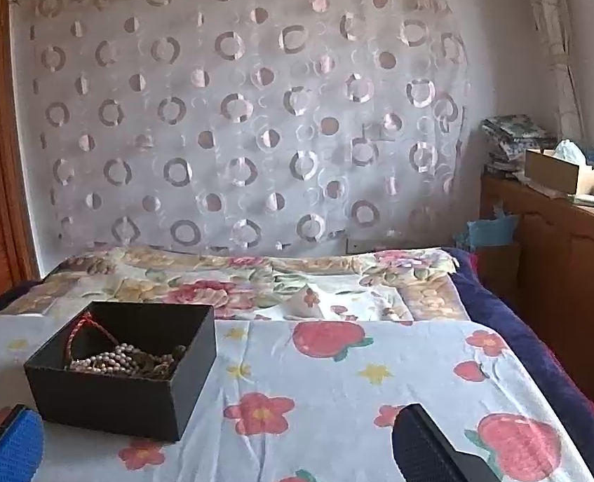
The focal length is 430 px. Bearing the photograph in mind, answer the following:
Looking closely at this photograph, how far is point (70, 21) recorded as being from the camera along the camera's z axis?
1866 millimetres

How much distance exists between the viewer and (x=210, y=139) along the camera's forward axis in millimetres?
2088

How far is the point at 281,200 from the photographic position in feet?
7.183

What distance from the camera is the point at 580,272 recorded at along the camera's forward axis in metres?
1.354

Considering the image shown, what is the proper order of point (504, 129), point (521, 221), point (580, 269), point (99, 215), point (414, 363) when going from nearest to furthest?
point (414, 363)
point (580, 269)
point (521, 221)
point (504, 129)
point (99, 215)

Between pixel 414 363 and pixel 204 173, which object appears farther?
pixel 204 173

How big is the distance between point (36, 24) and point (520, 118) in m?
2.660

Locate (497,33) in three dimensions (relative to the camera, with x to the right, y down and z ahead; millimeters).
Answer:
(1128, -1132, 1978)

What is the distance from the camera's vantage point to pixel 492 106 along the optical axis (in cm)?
208.2

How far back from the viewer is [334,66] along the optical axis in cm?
201.2

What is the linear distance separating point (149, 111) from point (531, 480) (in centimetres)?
216.9

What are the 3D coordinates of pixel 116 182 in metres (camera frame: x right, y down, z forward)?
(-0.935, -0.325, 2.117)

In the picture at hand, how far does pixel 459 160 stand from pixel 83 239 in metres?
2.075

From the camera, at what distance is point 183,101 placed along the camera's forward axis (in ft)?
6.660

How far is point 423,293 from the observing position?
1198 mm

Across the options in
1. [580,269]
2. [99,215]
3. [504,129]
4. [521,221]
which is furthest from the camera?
[99,215]

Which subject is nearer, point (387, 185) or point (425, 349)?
point (425, 349)

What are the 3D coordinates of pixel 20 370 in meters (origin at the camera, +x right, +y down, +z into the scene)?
(-0.279, 0.129, 0.361)

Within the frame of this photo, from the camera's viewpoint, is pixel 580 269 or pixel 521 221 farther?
pixel 521 221

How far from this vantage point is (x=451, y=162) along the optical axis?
213.6cm

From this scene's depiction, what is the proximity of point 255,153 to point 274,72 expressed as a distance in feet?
1.388

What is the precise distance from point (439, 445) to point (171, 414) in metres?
0.237

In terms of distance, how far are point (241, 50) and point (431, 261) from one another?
4.447 feet
